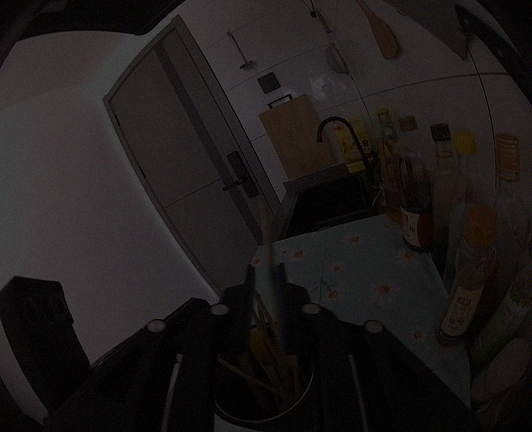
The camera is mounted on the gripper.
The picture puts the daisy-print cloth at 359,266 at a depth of 39 centimetres.
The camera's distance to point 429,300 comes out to 23 centimetres.
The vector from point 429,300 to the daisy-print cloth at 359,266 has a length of 18 centimetres.
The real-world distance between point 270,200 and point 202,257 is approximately 80 centimetres.
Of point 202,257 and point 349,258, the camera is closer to point 349,258.
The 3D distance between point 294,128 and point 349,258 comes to 69 centimetres.
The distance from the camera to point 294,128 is 88 centimetres.
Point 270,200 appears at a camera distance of 115 centimetres.
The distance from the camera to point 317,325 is 7 centimetres.
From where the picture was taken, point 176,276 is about 151 centimetres away.
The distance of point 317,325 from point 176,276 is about 167 centimetres.
